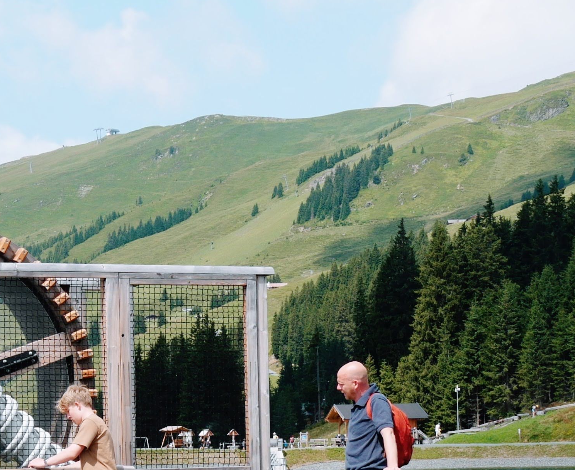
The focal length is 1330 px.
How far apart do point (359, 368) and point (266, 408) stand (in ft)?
4.96

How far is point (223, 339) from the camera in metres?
13.9

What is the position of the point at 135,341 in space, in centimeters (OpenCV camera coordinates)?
(-150, 106, 1318)

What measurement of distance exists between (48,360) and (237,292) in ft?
18.8

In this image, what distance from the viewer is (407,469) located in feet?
39.5

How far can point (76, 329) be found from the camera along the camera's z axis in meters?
18.1

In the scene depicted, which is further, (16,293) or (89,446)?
(16,293)

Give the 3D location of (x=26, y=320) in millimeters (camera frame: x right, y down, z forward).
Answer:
(-3531, 1165, 18140)

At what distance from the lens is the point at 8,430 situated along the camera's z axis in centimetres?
1665

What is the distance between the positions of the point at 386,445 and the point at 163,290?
10.7ft

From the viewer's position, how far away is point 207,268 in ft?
43.0

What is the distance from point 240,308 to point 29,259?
417 centimetres

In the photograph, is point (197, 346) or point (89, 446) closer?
point (89, 446)

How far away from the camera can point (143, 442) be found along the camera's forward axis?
14.5m

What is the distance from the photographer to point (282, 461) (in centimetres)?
1549

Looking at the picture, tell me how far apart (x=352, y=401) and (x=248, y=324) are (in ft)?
4.62

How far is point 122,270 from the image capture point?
12630 mm

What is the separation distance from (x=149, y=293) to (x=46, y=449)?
4.03 m

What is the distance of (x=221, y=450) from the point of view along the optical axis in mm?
13760

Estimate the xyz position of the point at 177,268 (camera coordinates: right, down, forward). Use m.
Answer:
(-1.12, 0.34, 13.63)
